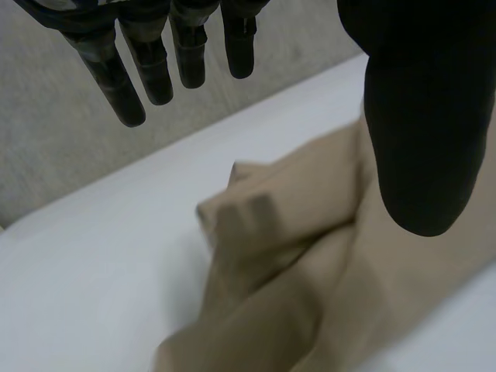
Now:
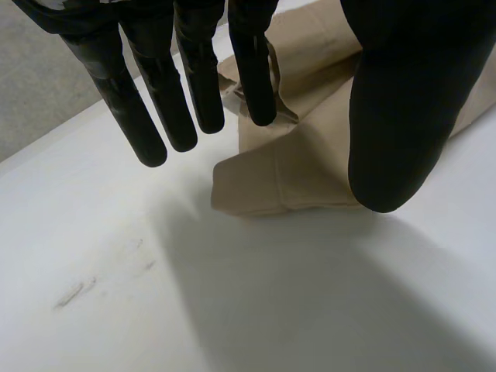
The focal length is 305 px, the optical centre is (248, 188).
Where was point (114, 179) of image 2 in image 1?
[149, 246]
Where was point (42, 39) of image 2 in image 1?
[101, 105]
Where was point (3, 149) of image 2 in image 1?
[48, 195]
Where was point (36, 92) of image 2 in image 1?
[87, 148]
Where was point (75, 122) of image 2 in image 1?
[116, 177]
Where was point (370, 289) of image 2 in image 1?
out of view
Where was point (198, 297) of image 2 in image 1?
out of view
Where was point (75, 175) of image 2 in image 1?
[113, 235]
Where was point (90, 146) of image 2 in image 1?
[128, 206]
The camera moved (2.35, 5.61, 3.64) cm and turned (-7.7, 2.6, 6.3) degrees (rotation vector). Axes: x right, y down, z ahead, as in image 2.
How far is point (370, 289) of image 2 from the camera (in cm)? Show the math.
Match in image 1: out of view, so can't triangulate
Estimated depth ≈ 23.9 cm
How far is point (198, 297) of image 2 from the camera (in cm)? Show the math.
Match in image 1: out of view, so can't triangulate
Estimated depth ≈ 27.8 cm
